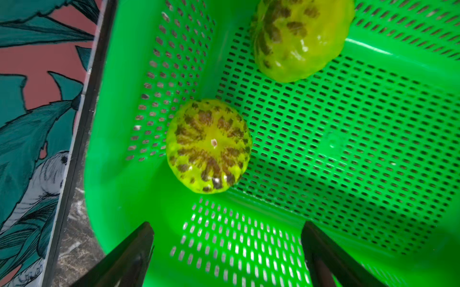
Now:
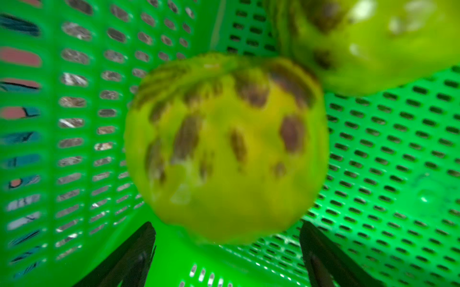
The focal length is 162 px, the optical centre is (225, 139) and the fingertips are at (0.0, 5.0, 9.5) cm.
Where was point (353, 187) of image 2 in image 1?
[296, 140]
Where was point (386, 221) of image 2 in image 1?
[314, 160]
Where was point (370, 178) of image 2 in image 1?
[305, 135]
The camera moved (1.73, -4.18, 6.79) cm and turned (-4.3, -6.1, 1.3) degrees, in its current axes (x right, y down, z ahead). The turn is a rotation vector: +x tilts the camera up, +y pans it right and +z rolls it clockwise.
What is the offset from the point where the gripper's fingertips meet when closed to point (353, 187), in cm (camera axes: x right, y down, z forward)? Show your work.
Same point in image 1: (296, 140)
Lens distortion: small
Without the rotation = (296, 140) rotated by (4.3, 6.1, -1.3) degrees = (318, 126)
Shift in y = 126 − 187 = -61 px
Pixels from centre = 126 − 139 = -13 px
Depth = (focal length × move down − pixels from centre × move ahead) / shift = (162 × (-4.18) − (-13) × 6.79) / (-61) = (-677.16 − (-88.27)) / (-61) = -588.89 / (-61) = 9.7 cm
Right of the camera ≈ 7.6 cm
Down from the camera ≈ 2.7 cm
From the fingertips = (right, down, depth) − fingertips = (7.6, 2.7, 9.7) − (0.0, 5.0, 9.5) = (7.6, -2.3, 0.2) cm
If I closed now, would that point be between the fingertips? no
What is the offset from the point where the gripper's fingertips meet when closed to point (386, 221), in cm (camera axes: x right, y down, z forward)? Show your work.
Same point in image 1: (314, 160)
Lens distortion: small
Without the rotation = (314, 160) rotated by (4.3, 6.1, -1.3) degrees = (338, 146)
Shift in y = 146 − 221 = -75 px
Pixels from centre = 146 − 139 = 7 px
Depth = (focal length × move down − pixels from centre × move ahead) / shift = (162 × (-4.18) − 7 × 6.79) / (-75) = (-677.16 − 47.53) / (-75) = -724.69 / (-75) = 9.7 cm
Right of the camera ≈ 9.6 cm
Down from the camera ≈ 4.6 cm
From the fingertips = (right, down, depth) − fingertips = (9.6, 4.6, 9.7) − (0.0, 5.0, 9.5) = (9.6, -0.4, 0.2) cm
If I closed now, would that point be between the fingertips? no
